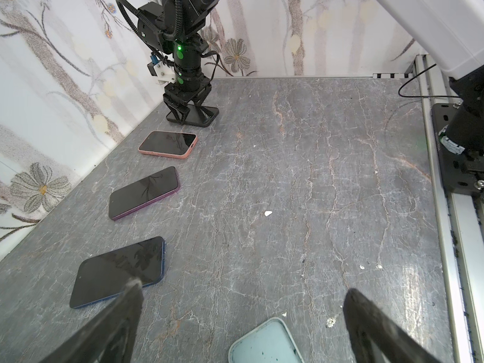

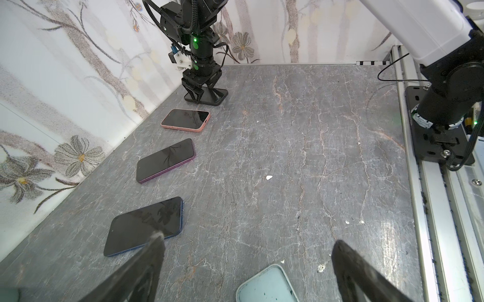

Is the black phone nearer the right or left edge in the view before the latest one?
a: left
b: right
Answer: a
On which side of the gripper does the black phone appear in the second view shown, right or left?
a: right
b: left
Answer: b
